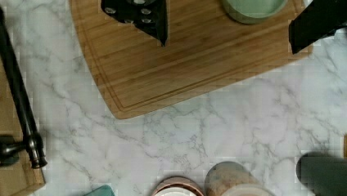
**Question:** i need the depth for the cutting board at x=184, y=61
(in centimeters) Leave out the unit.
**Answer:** 48.4

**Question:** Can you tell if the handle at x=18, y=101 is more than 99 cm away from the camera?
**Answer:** Nope

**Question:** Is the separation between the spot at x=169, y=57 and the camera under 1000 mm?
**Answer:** Yep

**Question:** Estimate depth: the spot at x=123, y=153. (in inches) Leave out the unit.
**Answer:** 19.5

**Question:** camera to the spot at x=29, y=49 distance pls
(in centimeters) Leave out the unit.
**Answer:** 49.8

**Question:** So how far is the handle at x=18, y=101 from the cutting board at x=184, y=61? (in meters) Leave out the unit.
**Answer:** 0.289

